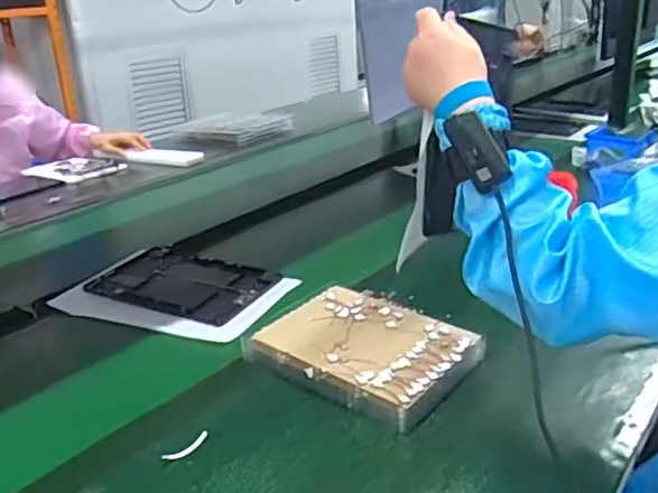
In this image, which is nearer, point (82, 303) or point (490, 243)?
point (490, 243)

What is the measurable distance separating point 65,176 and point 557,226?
1331 millimetres

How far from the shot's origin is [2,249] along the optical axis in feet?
4.662

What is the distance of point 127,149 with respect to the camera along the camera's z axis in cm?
173.3

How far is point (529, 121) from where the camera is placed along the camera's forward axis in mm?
2091

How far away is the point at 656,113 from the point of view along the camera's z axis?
1.873m

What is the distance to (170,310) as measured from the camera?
0.867 metres

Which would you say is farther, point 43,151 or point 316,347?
point 43,151

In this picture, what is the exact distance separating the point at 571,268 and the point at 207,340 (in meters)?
0.424

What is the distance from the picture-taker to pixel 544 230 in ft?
1.853

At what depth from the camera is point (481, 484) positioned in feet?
1.798

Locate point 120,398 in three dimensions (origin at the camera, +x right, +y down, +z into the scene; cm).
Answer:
(-21.8, 15.9, 68.4)

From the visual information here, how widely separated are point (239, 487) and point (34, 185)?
1.425 metres

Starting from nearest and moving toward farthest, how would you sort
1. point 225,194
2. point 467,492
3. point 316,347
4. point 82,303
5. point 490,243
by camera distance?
point 467,492 < point 490,243 < point 316,347 < point 82,303 < point 225,194

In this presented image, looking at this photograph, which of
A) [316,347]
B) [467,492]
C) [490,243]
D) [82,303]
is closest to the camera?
[467,492]

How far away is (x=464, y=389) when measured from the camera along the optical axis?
2.255ft

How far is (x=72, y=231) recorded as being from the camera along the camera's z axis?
1.547 m

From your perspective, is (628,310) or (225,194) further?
(225,194)

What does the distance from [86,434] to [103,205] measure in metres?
1.001

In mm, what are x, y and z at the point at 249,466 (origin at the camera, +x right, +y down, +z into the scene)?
(-70, 193, 573)

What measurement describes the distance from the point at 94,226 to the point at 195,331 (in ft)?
2.870

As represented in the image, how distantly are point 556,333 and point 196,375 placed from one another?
1.226ft

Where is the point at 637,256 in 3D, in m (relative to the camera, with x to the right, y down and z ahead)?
(0.243, 0.008, 0.516)
